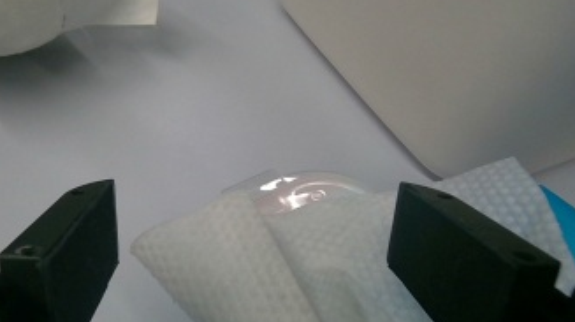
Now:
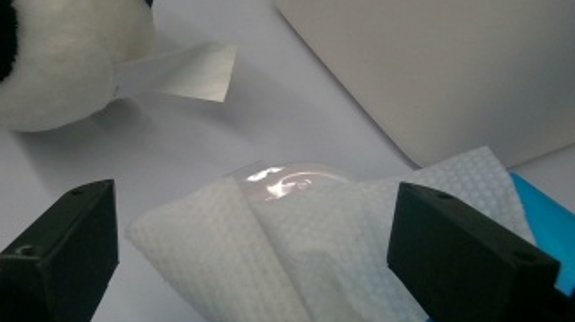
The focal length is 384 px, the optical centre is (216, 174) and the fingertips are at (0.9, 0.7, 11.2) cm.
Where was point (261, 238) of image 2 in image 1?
[278, 259]
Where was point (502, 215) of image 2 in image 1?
[535, 234]
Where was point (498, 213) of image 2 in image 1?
[530, 232]
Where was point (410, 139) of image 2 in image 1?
[425, 147]
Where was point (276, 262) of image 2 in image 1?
[295, 286]
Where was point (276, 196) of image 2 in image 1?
[289, 208]
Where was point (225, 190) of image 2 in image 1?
[238, 205]
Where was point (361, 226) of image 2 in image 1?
[380, 241]
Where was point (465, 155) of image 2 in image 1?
[490, 167]
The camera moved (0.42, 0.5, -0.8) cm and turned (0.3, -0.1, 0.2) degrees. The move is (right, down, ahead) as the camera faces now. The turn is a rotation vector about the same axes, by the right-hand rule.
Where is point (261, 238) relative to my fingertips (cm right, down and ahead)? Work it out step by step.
Same point in image 1: (278, 259)
Lens distortion: small
Corrected for the turn = (278, 259) rotated by (-0.3, 0.1, -0.2) degrees = (279, 261)
Parallax in y = 261 - 238 = 23 px
Pixels from centre = 261 - 174 = 87 px
Depth = (focal length × move down - pixels from centre × move ahead) / parallax = (384 × 0.5 - 87 × (-0.8)) / 23 = (192 - (-69.6)) / 23 = 261.6 / 23 = 11.4 cm
Right of the camera = (x - centre x) × depth / focal length = (261 - 216) × 11.4 / 384 = 1.3 cm
Down from the camera = (y - centre y) × depth / focal length = (238 - 174) × 11.4 / 384 = 1.9 cm
From the fingertips = (right, down, depth) - fingertips = (1.3, 1.9, 11.4) - (0.9, 0.7, 11.2) = (0.4, 1.2, 0.2) cm
Would the fingertips close on that exact spot? maybe
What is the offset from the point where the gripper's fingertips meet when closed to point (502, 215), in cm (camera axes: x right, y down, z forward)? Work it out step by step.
Same point in image 1: (535, 234)
Lens distortion: small
Corrected for the turn = (535, 234) rotated by (-0.3, 0.1, -0.2) degrees = (537, 235)
Parallax in x = 537 - 502 = 35 px
Pixels from centre = 537 - 216 = 321 px
Depth = (focal length × move right - pixels from centre × move ahead) / parallax = (384 × 0.42 - 321 × (-0.8)) / 35 = (161.28 - (-256.8)) / 35 = 418.08 / 35 = 11.9 cm
Right of the camera = (x - centre x) × depth / focal length = (502 - 216) × 11.9 / 384 = 8.9 cm
Down from the camera = (y - centre y) × depth / focal length = (215 - 174) × 11.9 / 384 = 1.3 cm
From the fingertips = (right, down, depth) - fingertips = (8.9, 1.3, 11.9) - (0.9, 0.7, 11.2) = (8.0, 0.6, 0.7) cm
Would the fingertips close on that exact spot? no
